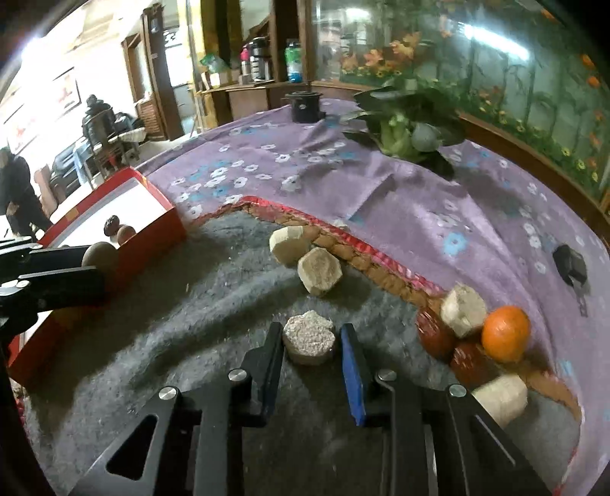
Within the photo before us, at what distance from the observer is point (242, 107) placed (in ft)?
4.280

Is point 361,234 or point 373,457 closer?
point 373,457

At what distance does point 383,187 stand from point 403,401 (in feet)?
0.704

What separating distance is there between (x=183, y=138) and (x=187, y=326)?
12.273ft

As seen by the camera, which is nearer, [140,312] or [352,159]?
[140,312]

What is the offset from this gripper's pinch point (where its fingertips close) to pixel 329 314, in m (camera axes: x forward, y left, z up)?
(0.009, -0.012, 0.011)

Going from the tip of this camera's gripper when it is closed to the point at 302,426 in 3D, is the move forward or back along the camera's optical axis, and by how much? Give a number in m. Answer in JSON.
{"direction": "back", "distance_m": 0.029}

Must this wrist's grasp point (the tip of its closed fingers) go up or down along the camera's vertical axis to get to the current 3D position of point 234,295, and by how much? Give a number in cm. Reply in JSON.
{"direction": "up", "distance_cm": 2.1}

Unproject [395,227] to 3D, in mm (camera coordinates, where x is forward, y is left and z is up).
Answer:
(191, -76, 38)

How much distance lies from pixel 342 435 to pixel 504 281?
0.156 metres

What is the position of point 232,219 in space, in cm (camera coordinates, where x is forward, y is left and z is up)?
(19.3, 6.5, 4.5)

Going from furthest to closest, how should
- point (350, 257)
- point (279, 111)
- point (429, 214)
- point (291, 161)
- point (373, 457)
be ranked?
point (279, 111), point (291, 161), point (429, 214), point (350, 257), point (373, 457)

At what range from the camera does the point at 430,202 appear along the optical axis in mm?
215

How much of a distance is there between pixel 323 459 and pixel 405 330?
86 mm

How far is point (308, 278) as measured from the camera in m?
0.139

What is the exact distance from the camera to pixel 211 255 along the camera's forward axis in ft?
0.562

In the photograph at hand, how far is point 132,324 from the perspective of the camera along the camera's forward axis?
0.133 meters

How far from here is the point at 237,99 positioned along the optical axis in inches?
50.13

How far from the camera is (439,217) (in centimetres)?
18.7

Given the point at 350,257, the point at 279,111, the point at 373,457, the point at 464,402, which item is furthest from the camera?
the point at 279,111

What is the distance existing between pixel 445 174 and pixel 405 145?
6.9cm

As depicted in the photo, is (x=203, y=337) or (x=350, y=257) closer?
(x=203, y=337)

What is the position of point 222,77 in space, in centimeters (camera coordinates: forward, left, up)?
(129.4, 67.2, 153.7)

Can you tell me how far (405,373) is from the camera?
0.113m

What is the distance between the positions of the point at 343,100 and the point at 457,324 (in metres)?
0.637

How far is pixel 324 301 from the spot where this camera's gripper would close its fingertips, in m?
0.025

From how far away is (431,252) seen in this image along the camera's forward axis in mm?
170
